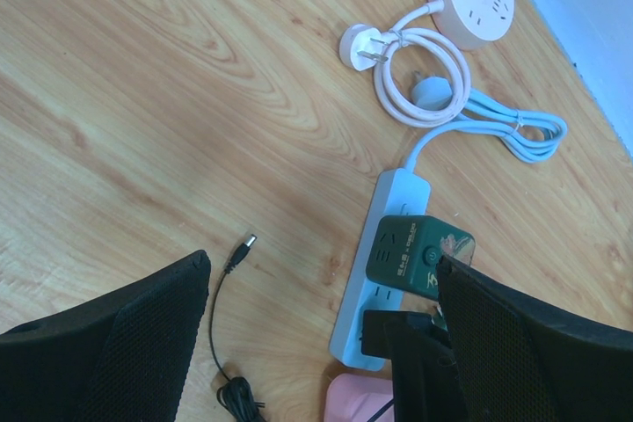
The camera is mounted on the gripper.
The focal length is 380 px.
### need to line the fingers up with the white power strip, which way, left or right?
Right

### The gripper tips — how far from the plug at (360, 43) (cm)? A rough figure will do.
23 cm

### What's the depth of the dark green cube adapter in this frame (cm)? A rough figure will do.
27 cm

